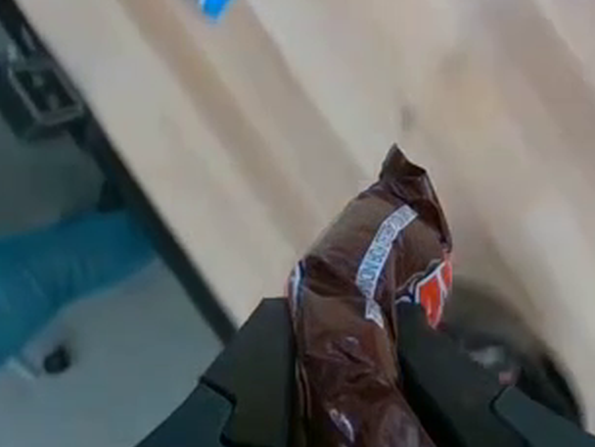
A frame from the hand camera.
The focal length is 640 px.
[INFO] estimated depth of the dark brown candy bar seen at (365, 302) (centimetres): 9.3
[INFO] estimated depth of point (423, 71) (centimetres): 38.0
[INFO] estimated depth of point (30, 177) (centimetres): 149.5
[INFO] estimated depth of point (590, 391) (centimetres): 39.6
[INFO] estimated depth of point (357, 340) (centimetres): 8.4
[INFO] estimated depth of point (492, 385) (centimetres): 7.5
